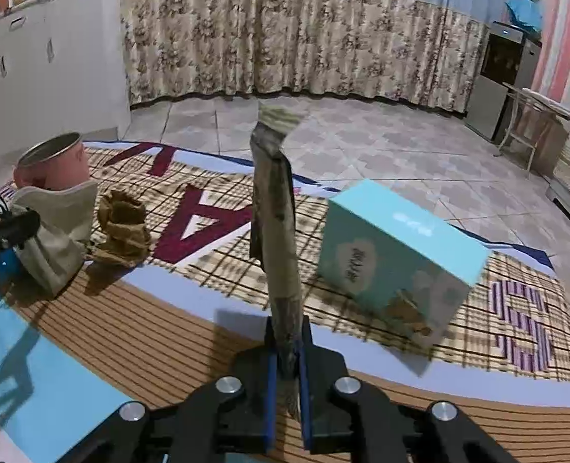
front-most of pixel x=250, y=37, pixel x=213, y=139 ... pixel x=213, y=139
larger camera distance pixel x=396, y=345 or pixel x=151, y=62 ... pixel x=151, y=62
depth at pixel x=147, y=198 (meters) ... 0.30
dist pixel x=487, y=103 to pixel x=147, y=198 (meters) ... 2.74
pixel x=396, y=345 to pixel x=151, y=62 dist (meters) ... 2.21
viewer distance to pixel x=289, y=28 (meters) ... 1.85
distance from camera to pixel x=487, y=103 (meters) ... 2.05
